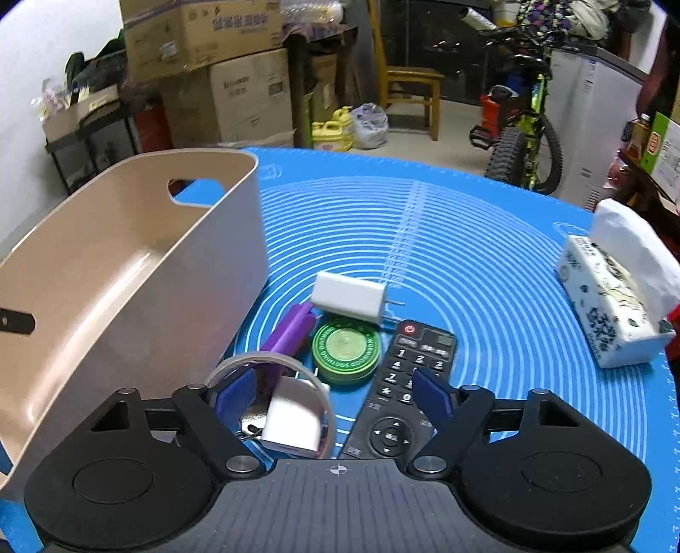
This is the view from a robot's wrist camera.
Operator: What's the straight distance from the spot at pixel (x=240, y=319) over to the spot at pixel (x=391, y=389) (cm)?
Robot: ~12.7 centimetres.
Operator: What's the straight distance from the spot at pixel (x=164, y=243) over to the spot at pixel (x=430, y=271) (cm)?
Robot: ~28.9 centimetres.
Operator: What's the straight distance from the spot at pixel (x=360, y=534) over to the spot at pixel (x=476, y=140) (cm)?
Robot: ~107.2 centimetres.
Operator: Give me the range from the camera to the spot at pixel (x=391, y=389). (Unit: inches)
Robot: ~7.7 inches.
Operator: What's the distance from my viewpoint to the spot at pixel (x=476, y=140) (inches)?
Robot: ~33.6 inches.
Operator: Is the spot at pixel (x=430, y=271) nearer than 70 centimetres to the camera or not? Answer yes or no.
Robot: Yes.
